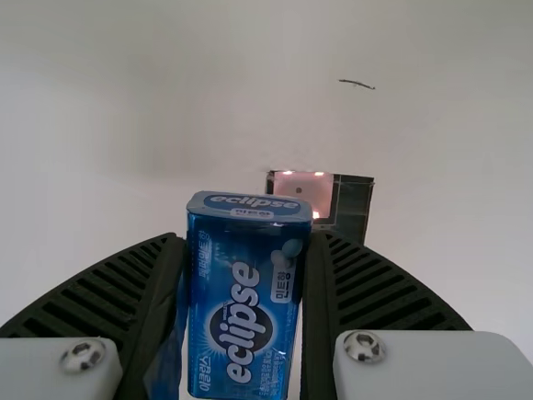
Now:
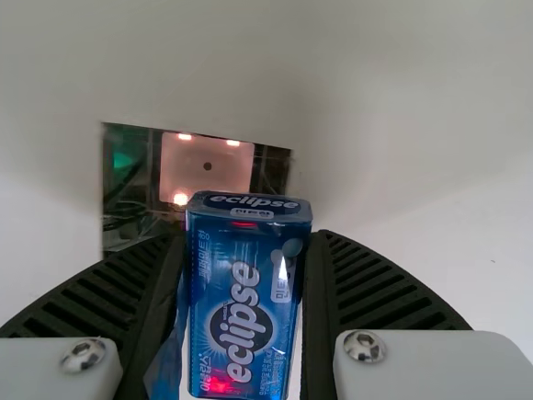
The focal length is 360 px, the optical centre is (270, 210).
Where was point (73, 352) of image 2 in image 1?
on the gripper
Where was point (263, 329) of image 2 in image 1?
moved
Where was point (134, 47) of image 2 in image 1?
[287, 129]
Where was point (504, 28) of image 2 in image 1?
[490, 100]
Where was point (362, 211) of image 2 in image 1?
[416, 211]
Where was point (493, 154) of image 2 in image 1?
[492, 170]
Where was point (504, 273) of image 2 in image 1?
[509, 245]
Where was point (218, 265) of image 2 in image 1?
moved
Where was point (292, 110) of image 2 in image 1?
[373, 156]
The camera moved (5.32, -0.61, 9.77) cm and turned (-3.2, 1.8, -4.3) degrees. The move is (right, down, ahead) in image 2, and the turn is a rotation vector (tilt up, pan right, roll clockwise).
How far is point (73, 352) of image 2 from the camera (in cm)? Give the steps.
Match in image 1: it moves with the camera, so can't triangulate
Depth by eye ≈ 6.4 cm
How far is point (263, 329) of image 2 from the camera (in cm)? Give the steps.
Match in image 1: it moved, so can't triangulate
Depth by eye ≈ 12.0 cm
